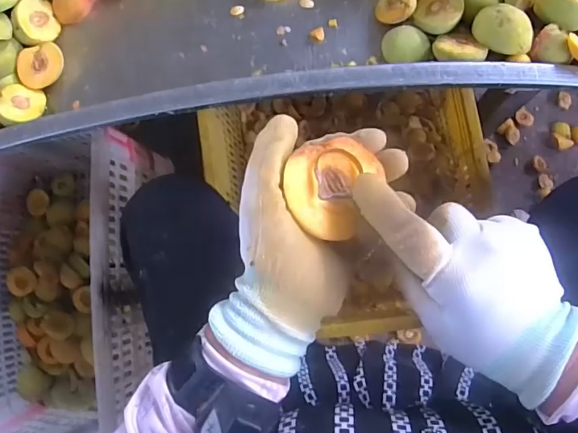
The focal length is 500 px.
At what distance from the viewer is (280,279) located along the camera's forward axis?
27.5cm

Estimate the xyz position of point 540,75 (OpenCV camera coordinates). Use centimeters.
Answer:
(23.9, -14.3, 41.7)

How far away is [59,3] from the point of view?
52.5 centimetres

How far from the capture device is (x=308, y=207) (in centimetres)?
28.4

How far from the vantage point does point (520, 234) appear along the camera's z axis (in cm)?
26.0

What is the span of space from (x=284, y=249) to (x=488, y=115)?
544 millimetres

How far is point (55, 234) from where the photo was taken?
2.893ft

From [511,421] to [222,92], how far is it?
1.186 feet

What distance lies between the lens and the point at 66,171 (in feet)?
3.003

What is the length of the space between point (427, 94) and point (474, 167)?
0.235 meters

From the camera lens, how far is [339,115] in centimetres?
81.1

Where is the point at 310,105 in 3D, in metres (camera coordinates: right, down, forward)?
(0.038, -0.198, 0.865)

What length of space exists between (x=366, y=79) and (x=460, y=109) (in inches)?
9.57

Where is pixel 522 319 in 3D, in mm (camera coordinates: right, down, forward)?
(124, 50, 236)

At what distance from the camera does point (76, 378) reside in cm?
87.4

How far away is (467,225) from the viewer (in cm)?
26.0
